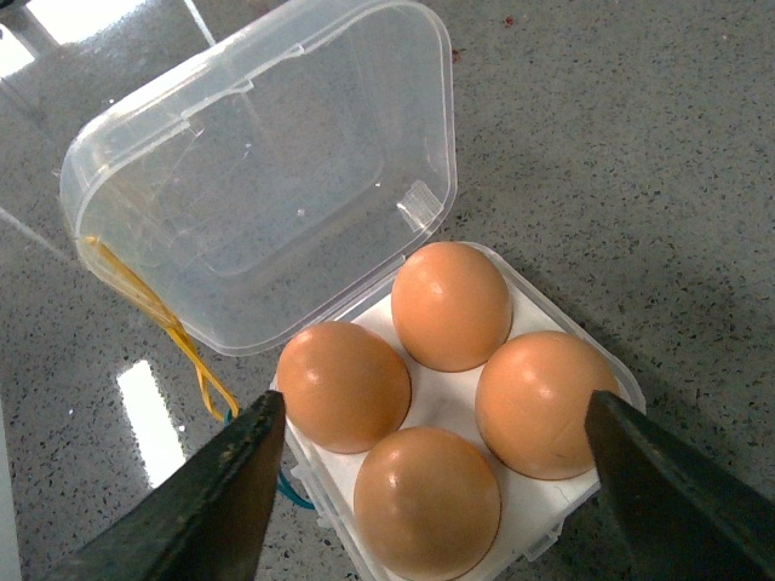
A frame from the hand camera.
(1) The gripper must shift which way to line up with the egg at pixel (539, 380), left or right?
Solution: Right for the egg at pixel (539, 380).
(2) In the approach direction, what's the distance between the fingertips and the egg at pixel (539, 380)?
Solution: 2.3 centimeters in the pointing direction.
